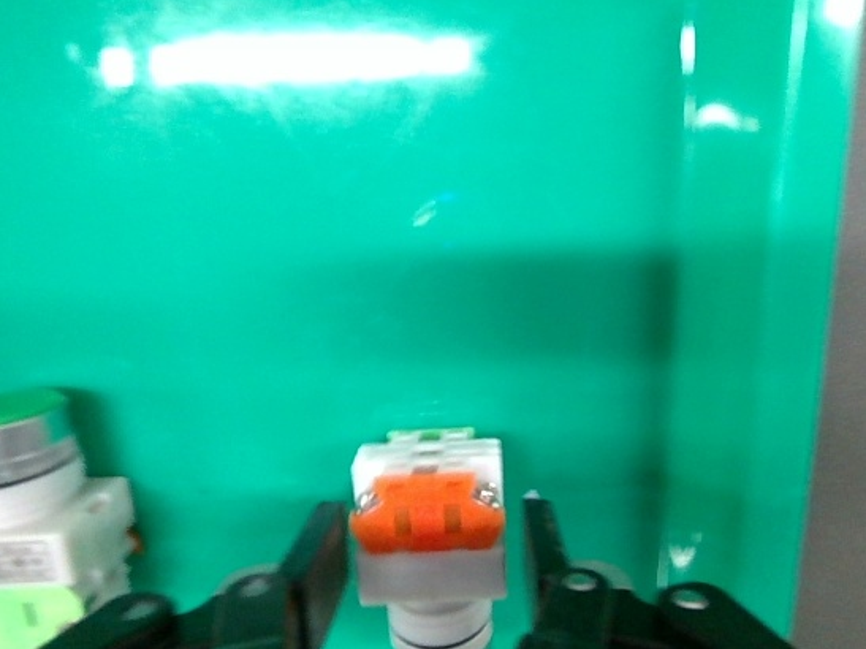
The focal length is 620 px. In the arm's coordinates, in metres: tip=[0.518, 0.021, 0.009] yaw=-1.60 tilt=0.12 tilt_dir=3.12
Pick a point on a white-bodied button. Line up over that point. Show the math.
White-bodied button: pixel (431, 538)
Spot straight below the gripper: (435, 561)
Offset right in the image ≈ 0.001 m
Offset up in the image ≈ 0.016 m
Image right, in the arm's axes = (cos(yaw), sin(yaw)) = (cos(-1.60), sin(-1.60)) = (-0.029, -1.000)
Image up, in the arm's axes = (-sin(yaw), cos(yaw)) = (1.000, -0.029)
Move = offset right × image right + offset up × image up = 0.001 × (-0.029, -1.000) + 0.016 × (1.000, -0.029) = (0.016, -0.001) m
Goal = tip + move = (0.518, 0.021) + (0.016, -0.001) = (0.534, 0.020) m
Length of the move = √(0.016² + (-0.001)²) = 0.016 m
Already lined up (within 0.02 m)? 0.016 < 0.02, so yes
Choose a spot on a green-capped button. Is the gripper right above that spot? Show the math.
Green-capped button: pixel (18, 489)
Spot straight below the gripper: (435, 561)
Offset right in the image ≈ -0.101 m
Offset up in the image ≈ 0.027 m
Image right, in the arm's axes = (cos(yaw), sin(yaw)) = (cos(-1.60), sin(-1.60)) = (-0.029, -1.000)
Image up, in the arm's axes = (-sin(yaw), cos(yaw)) = (1.000, -0.029)
Move = offset right × image right + offset up × image up = -0.101 × (-0.029, -1.000) + 0.027 × (1.000, -0.029) = (0.030, 0.100) m
Goal = tip + move = (0.518, 0.021) + (0.030, 0.100) = (0.548, 0.121) m
Length of the move = √(0.030² + 0.100²) = 0.104 m
Lined up (within 0.02 m)? 0.104 ≥ 0.02, so no
